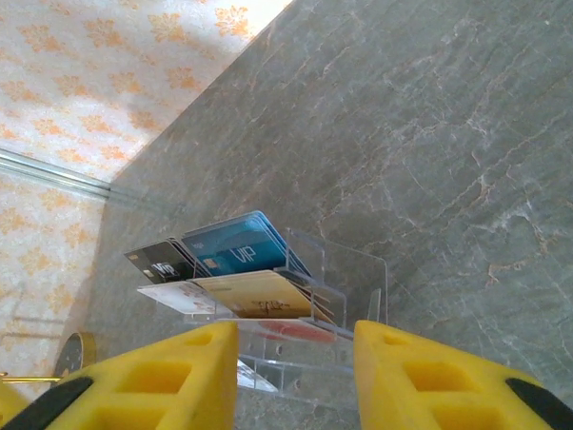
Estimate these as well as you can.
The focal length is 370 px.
**Q: lateral offset of the gold credit card at (x=255, y=294) from the end effector's fingertips. (Unit: metres) Positive means right.**
-0.026

**If the gripper moves 0.09 meters in the direction it points, is it still short of the gold credit card at (x=255, y=294), or not? Yes or no?**
yes

